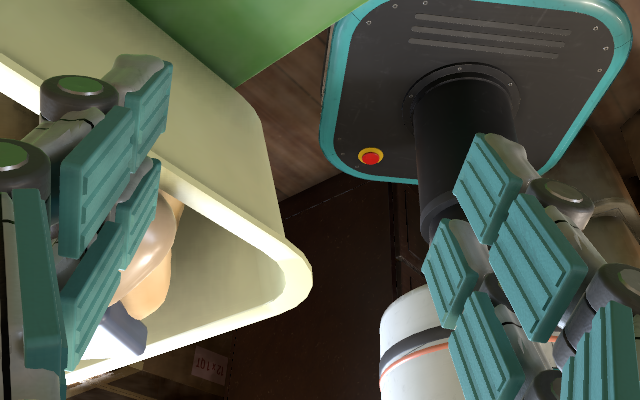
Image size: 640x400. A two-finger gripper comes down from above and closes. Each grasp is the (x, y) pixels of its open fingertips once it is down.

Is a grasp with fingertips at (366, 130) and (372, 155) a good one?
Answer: No

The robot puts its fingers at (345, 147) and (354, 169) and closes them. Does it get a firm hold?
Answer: No

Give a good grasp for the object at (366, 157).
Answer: [[355, 155], [385, 156]]

